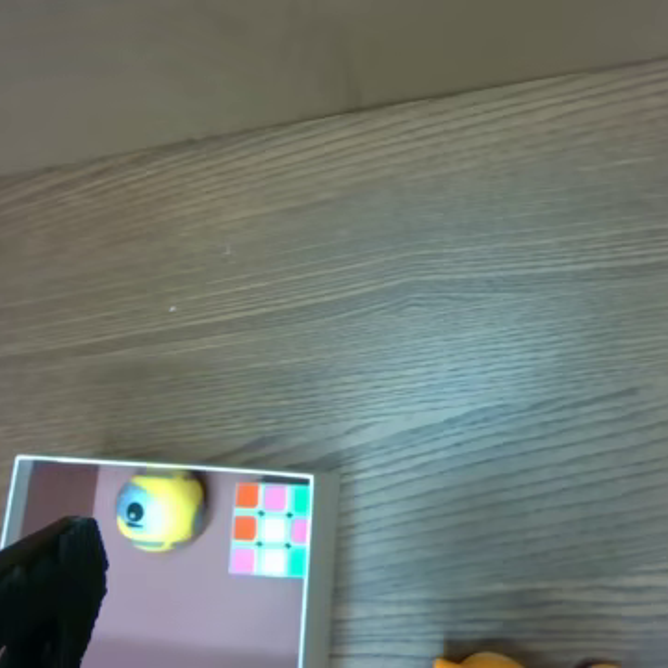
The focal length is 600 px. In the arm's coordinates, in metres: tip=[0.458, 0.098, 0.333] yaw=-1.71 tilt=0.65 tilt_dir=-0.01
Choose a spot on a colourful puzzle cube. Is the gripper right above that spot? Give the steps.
Colourful puzzle cube: at (269, 522)
Where the gripper would land: (425, 482)
Gap right in the image ≈ -0.097 m
Gap up in the image ≈ -0.025 m
Image right, in the arm's axes = (cos(yaw), sin(yaw)) = (cos(-1.71), sin(-1.71)) = (-0.139, -0.990)
Image up, in the arm's axes = (-sin(yaw), cos(yaw)) = (0.990, -0.139)
Move = gap right × image right + gap up × image up = -0.097 × (-0.139, -0.990) + (-0.025) × (0.990, -0.139) = (-0.011, 0.100) m
Target = tip + move = (0.458, 0.098) + (-0.011, 0.100) = (0.447, 0.198) m
Distance to move = √((-0.011)² + 0.100²) = 0.101 m
Lined up (within 0.02 m)? 0.101 ≥ 0.02, so no
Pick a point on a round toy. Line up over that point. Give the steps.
Round toy: at (158, 501)
Where the gripper would land: (425, 482)
Gap right in the image ≈ -0.172 m
Gap up in the image ≈ -0.014 m
Image right, in the arm's axes = (cos(yaw), sin(yaw)) = (cos(-1.71), sin(-1.71)) = (-0.139, -0.990)
Image up, in the arm's axes = (-sin(yaw), cos(yaw)) = (0.990, -0.139)
Move = gap right × image right + gap up × image up = -0.172 × (-0.139, -0.990) + (-0.014) × (0.990, -0.139) = (0.010, 0.172) m
Target = tip + move = (0.458, 0.098) + (0.010, 0.172) = (0.468, 0.270) m
Distance to move = √(0.010² + 0.172²) = 0.172 m
Already lined up (within 0.02 m)? 0.172 ≥ 0.02, so no
